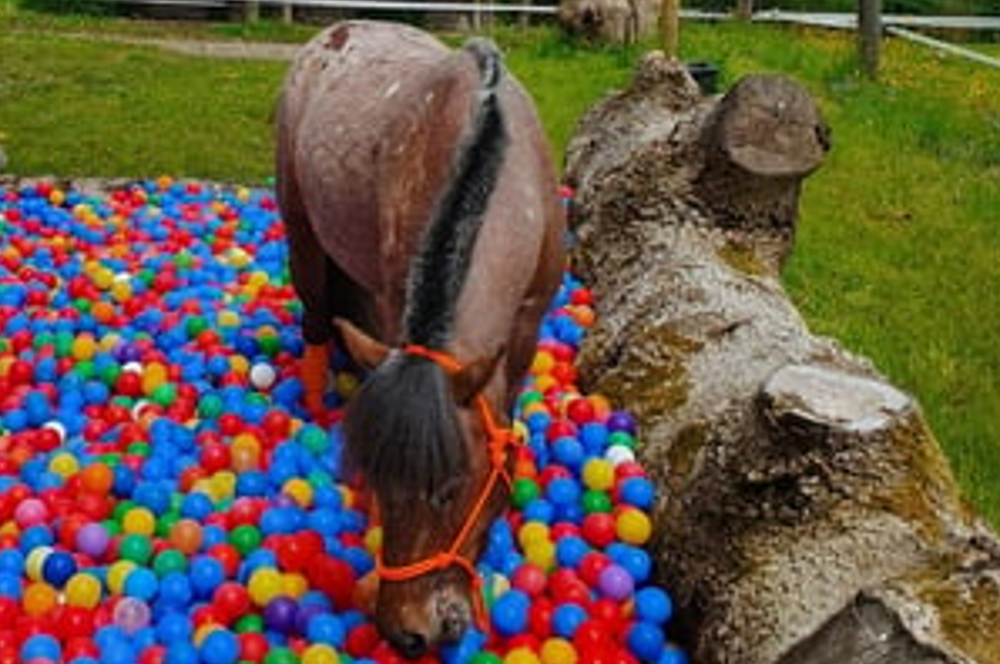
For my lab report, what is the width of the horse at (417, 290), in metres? 0.560 m
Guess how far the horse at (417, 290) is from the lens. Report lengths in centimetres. 348.7 cm
